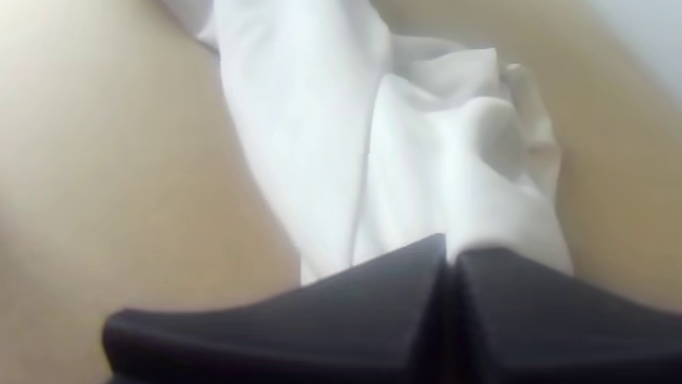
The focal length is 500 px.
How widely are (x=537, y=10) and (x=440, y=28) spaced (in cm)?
18.4

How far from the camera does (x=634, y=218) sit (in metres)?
0.371

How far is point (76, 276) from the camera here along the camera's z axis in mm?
232

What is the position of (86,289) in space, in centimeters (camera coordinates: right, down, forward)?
(-13.3, 5.3, 23.0)

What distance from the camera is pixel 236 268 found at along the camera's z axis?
0.864 feet

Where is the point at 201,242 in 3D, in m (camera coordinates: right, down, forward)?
(-0.077, 0.029, 0.266)

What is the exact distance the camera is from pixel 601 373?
0.126 ft

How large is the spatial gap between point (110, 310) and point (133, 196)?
0.069 metres

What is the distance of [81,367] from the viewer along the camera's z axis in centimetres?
20.8

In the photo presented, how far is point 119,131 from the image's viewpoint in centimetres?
28.9

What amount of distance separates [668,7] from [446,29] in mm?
464

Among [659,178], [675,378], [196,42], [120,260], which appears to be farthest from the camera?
[659,178]

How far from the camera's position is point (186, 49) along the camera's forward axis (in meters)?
0.341

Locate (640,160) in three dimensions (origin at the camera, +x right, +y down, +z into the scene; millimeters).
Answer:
(291, -24, 424)

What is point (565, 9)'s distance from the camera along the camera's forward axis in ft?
1.901

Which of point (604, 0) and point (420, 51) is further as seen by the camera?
point (604, 0)

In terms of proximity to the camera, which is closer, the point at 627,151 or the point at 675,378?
the point at 675,378

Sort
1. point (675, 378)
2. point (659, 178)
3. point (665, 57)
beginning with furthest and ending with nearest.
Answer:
1. point (665, 57)
2. point (659, 178)
3. point (675, 378)

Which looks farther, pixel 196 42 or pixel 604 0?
pixel 604 0

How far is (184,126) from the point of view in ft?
1.003

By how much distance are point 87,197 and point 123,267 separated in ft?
0.156

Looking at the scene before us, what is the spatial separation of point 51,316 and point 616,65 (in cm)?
61.4

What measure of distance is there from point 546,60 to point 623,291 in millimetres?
273
